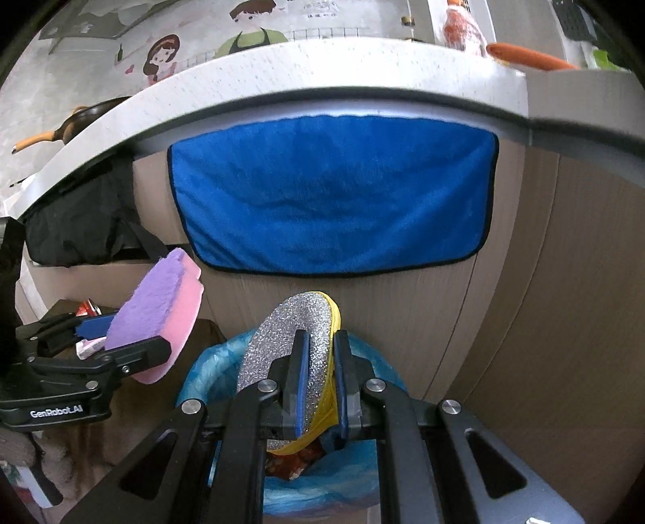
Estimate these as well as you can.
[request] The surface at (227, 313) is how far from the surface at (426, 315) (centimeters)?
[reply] It's about 27.8cm.
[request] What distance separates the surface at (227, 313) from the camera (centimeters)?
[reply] 33.9cm, roughly.
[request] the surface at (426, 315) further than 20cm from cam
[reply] Yes.
